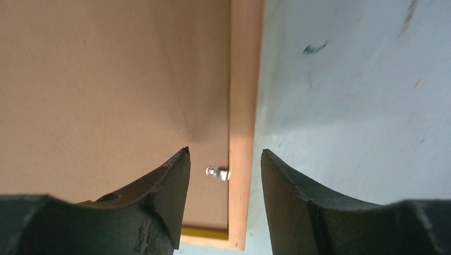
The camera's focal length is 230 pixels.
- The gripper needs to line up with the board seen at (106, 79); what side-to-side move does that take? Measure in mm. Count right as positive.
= -79
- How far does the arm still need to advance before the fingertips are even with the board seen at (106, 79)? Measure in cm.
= 4.0
